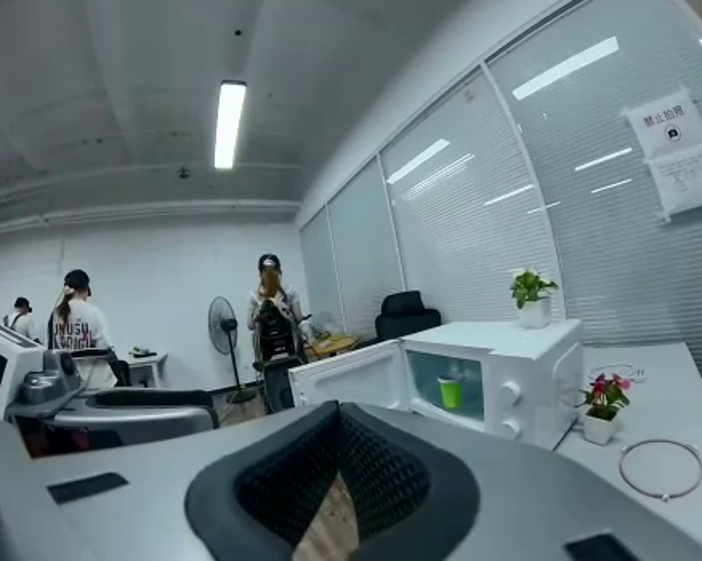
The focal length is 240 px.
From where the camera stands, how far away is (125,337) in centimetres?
304.2

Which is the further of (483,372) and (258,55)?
(258,55)

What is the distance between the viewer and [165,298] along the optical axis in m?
3.412

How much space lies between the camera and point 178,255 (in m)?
3.566

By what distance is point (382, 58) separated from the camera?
2.000 metres

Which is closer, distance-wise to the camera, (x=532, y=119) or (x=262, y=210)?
(x=532, y=119)

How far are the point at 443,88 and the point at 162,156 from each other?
166.16 inches

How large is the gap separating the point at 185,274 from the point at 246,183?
1.962 m

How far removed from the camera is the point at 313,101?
2932 millimetres

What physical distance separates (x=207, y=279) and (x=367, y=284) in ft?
9.220

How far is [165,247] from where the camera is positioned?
137.04 inches

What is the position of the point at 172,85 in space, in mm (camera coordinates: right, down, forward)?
(-2204, -2433, 2051)

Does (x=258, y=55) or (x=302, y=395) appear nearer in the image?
(x=302, y=395)

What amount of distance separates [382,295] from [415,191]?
1.106 m

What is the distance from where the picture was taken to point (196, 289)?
3644 millimetres

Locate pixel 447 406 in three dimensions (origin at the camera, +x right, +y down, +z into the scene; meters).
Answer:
(0.322, 0.415, 0.728)

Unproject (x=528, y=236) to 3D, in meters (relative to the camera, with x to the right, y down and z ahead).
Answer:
(1.072, -0.258, 1.281)

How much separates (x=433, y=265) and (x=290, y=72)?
2872 mm

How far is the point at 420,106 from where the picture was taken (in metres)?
1.767

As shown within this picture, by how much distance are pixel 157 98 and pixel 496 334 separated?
4150 millimetres

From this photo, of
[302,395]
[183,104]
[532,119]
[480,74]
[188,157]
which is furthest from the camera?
[188,157]

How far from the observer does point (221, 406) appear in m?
3.140

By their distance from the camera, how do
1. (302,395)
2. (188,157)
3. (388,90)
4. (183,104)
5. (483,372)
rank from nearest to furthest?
(483,372), (302,395), (388,90), (183,104), (188,157)
